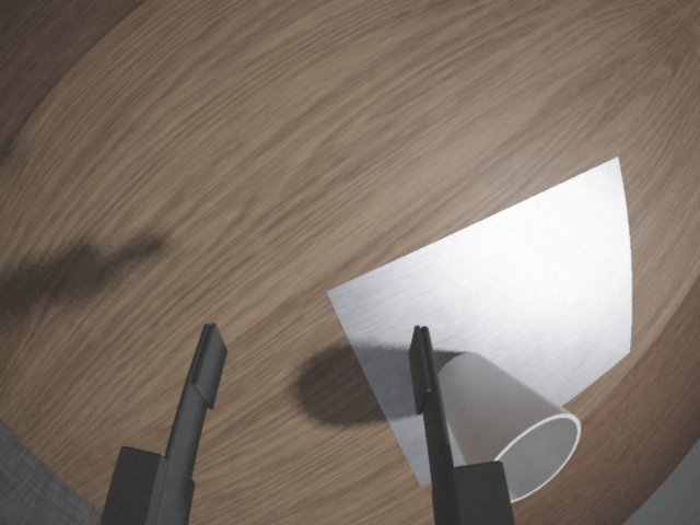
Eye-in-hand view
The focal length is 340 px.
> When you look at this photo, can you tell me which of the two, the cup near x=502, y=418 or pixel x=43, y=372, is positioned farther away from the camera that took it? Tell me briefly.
Looks like pixel x=43, y=372.
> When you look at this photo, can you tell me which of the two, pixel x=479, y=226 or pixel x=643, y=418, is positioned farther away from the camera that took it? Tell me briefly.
Looks like pixel x=643, y=418.
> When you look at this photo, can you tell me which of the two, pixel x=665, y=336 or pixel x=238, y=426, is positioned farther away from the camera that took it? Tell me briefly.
Looks like pixel x=665, y=336.
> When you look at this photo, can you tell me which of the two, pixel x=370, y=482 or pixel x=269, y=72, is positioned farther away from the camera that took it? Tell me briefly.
Looks like pixel x=370, y=482.
